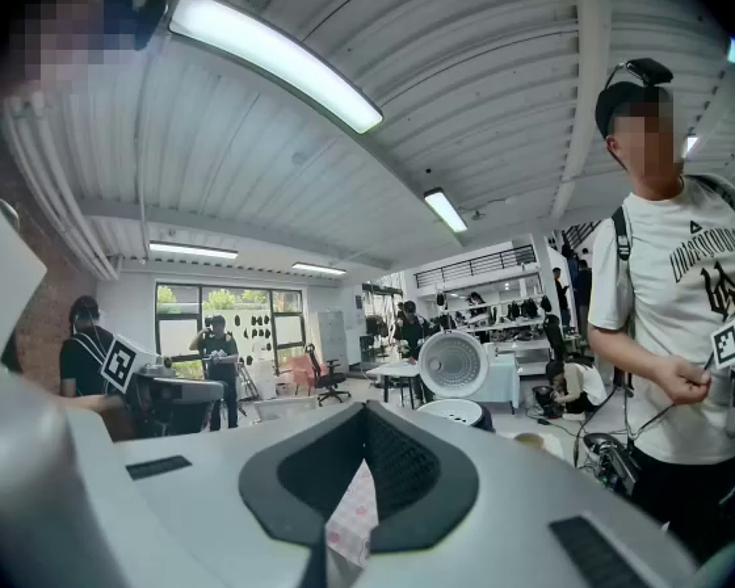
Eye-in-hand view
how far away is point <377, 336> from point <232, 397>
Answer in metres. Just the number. 3.68
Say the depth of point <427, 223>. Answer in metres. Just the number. 3.17
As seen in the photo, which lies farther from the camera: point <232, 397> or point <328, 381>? point <328, 381>
